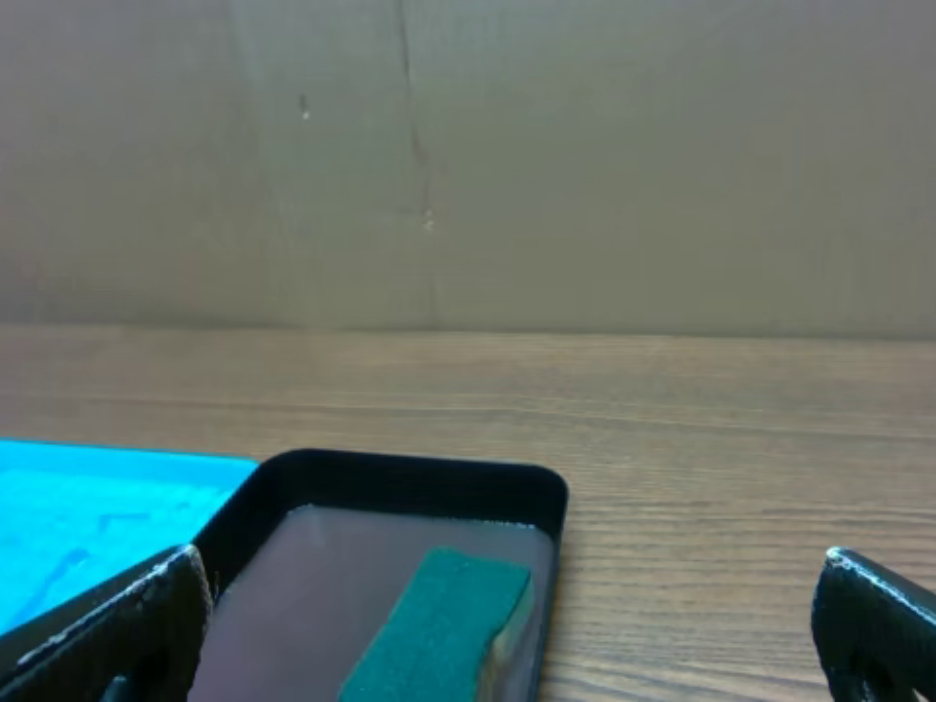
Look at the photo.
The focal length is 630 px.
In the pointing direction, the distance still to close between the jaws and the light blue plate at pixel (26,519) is twenty-five centimetres.
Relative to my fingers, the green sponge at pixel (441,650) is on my left.
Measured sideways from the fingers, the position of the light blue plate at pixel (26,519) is thirty-one centimetres left.
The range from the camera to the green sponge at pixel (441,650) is twenty-seven centimetres.
